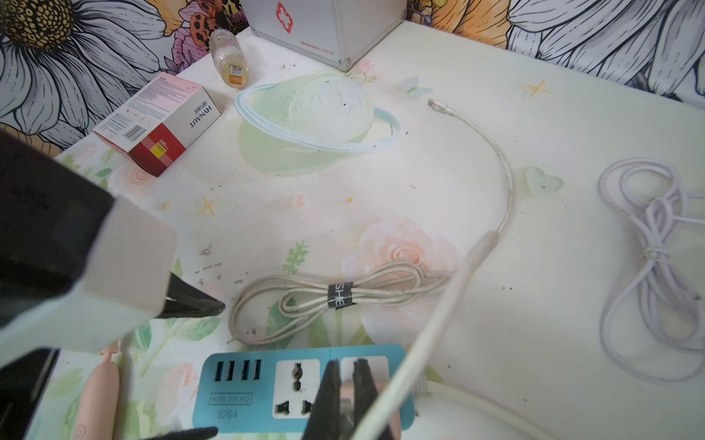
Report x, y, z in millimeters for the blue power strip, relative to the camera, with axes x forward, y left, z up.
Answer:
(177, 79, -118)
